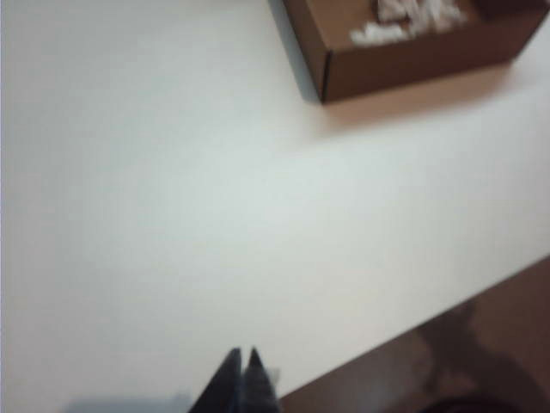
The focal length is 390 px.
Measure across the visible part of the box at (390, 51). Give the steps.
True size ≈ 20.8 cm
Endpoints: (302, 51), (520, 51)
Apparent size = 520 - 302 = 218 px
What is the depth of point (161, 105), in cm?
36.8
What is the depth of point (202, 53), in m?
0.393
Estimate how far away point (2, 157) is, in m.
0.344
